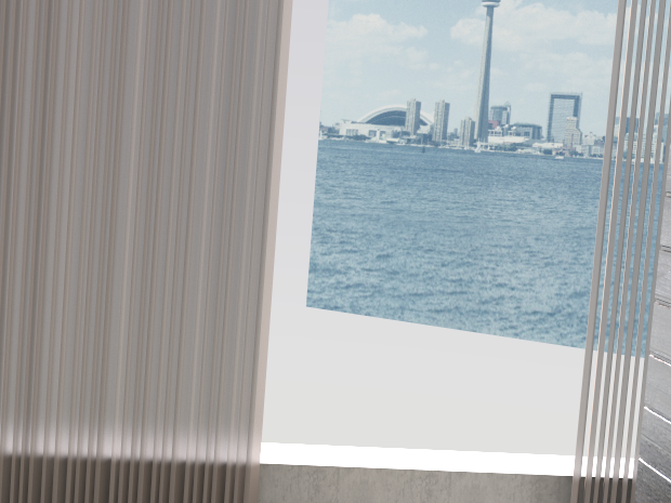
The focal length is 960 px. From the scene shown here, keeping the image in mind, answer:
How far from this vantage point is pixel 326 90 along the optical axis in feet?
110

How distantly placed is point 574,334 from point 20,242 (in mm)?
30107

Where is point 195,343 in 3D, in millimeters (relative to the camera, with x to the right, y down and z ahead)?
(-388, 254, 2648)

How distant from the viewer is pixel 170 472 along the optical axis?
2713mm

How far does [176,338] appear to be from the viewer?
2.66 meters

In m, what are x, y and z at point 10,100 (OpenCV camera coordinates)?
(-0.87, -0.40, 2.48)

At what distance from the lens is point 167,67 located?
8.32 ft

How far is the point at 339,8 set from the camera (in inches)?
1304

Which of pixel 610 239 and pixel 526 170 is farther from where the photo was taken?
pixel 526 170

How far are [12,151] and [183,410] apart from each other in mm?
855

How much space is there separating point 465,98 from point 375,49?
361cm

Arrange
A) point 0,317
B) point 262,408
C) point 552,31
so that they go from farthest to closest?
point 552,31
point 262,408
point 0,317

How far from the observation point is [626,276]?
2.82 meters

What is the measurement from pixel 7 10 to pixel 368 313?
3146 cm

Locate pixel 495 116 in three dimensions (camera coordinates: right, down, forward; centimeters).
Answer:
(517, -441, 3159)

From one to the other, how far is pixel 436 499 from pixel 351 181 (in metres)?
30.8

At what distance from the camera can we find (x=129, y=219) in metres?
2.57

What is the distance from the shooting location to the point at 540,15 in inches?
1213

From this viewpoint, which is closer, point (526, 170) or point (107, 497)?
point (107, 497)

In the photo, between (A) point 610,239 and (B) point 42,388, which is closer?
(B) point 42,388

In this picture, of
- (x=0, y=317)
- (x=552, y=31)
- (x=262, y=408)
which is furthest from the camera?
(x=552, y=31)

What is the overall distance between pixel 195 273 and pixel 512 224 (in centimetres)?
2972

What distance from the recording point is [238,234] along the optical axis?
2.65 m
